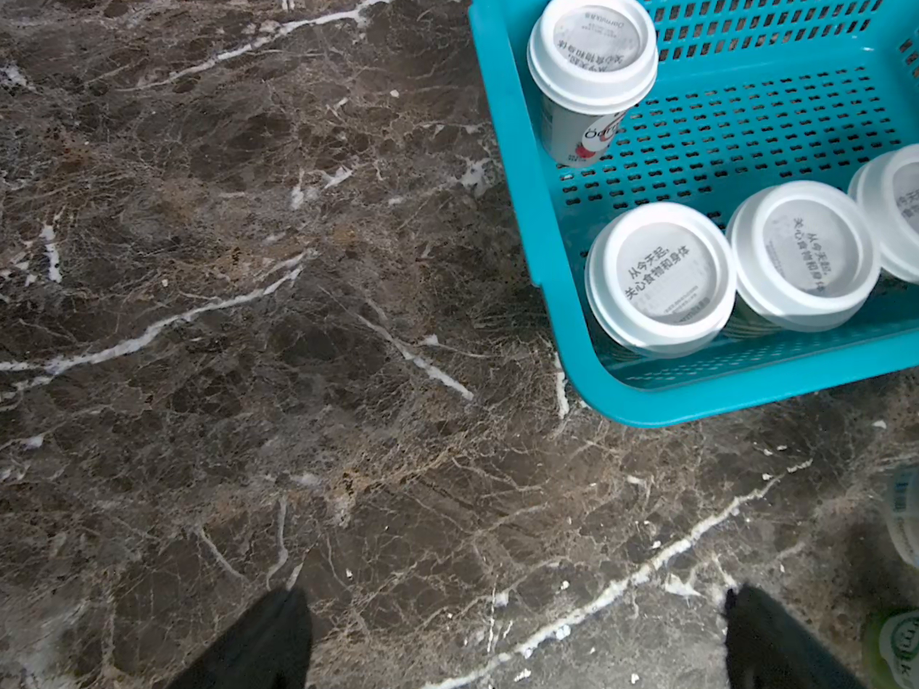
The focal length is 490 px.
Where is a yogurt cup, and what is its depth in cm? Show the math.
Pixel: (594, 50)
Edges: (537, 84), (657, 64)
Apparent size = √((657 - 537)² + (84 - 64)²) = 122 px
True size ≈ 6.4 cm
Depth = focal length × true size / apparent size = 490 × 6.4 / 122 = 25.7 cm
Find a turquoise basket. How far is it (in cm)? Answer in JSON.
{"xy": [859, 32], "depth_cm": 36.3}
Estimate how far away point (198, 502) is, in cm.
26.3
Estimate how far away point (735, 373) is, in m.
0.191
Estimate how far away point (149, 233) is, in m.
0.305
